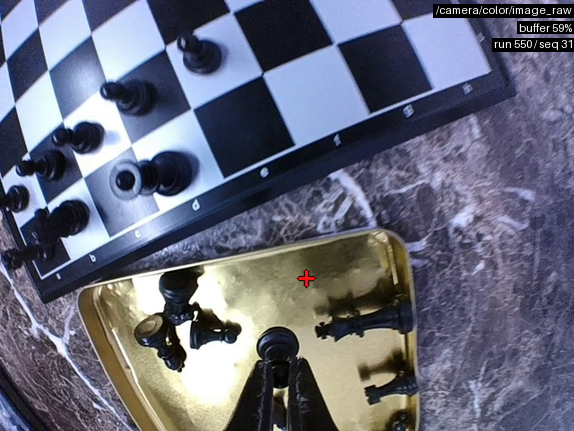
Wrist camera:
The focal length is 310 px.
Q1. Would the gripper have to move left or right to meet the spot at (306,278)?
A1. right

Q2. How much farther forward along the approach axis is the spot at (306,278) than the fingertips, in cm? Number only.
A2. 5.5

